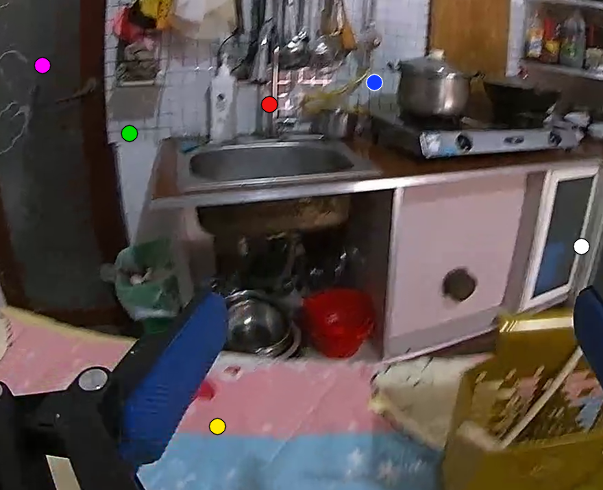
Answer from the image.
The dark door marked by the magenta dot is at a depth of 1.2 metres.
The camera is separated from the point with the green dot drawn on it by 1.4 metres.
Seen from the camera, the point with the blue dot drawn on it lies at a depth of 1.5 metres.
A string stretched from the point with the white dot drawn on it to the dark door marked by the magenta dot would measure 2.1 metres.
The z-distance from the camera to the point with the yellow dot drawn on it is 0.4 metres.
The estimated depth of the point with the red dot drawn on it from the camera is 1.4 metres.
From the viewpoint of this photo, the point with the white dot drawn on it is 1.4 metres away.
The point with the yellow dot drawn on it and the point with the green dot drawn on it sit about 1.2 metres from each other.
